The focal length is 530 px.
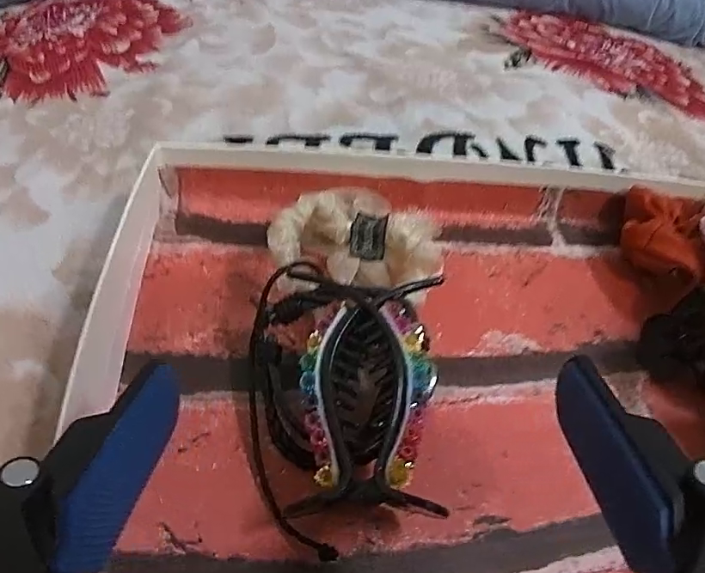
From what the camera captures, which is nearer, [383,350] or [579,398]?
[579,398]

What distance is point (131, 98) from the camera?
0.34m

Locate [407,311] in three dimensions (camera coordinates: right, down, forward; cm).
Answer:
(2.0, 0.9, 18.9)

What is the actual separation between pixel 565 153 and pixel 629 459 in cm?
30.1

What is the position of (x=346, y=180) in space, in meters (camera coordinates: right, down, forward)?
(-0.003, -0.051, 0.253)

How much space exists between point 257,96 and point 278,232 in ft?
0.58

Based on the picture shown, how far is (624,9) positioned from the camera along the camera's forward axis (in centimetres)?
57.0

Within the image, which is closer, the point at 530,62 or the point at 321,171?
the point at 321,171

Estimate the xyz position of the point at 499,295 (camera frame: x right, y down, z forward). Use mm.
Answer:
(68, 5, 239)

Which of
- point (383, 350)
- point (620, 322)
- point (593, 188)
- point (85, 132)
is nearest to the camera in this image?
point (383, 350)

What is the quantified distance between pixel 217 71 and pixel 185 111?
6.6 centimetres

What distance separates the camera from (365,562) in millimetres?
150

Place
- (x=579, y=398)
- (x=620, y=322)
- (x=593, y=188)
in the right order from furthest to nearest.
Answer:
(x=593, y=188) > (x=620, y=322) > (x=579, y=398)

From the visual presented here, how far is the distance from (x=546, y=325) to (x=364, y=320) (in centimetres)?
10.3

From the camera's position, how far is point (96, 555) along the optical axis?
74mm

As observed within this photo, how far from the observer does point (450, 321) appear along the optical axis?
224 mm

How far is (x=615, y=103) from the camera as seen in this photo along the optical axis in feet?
1.30

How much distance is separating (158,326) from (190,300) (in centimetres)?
1.9

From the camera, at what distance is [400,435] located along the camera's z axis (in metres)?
0.15

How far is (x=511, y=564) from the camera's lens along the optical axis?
15.2 centimetres

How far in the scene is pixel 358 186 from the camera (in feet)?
0.84

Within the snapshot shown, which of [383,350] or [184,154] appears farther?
[184,154]

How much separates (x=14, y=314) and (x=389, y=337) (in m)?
0.16
